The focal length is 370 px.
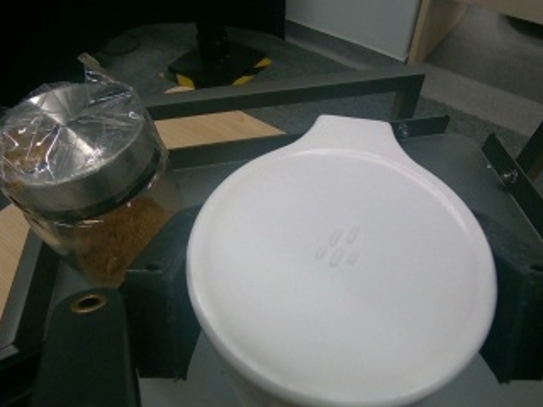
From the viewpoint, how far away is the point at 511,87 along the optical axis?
1.475 m

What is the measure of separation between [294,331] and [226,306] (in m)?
0.013

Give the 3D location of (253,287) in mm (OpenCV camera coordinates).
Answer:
(-3, 16, 70)

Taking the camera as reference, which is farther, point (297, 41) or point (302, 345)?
point (297, 41)

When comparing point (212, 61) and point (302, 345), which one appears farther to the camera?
point (212, 61)

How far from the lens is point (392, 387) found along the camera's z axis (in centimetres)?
5.8

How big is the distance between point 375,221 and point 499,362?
0.127 ft

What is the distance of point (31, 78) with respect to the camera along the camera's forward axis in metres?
1.496

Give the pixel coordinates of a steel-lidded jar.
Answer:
(78,161)

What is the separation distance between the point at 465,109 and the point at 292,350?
1612 millimetres

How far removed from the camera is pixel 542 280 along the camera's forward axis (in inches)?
2.58

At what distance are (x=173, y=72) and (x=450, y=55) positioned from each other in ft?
4.096

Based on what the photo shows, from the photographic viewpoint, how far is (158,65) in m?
1.696

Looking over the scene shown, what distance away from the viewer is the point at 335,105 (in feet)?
5.111

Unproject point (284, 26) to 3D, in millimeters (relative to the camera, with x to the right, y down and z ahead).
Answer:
(61, -821, 1703)

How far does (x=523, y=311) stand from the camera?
68mm

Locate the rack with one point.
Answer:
(530, 180)

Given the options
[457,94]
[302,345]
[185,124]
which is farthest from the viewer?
[457,94]

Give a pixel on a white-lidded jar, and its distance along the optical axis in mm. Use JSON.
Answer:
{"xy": [341, 262], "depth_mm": 74}

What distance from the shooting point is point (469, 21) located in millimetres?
1797
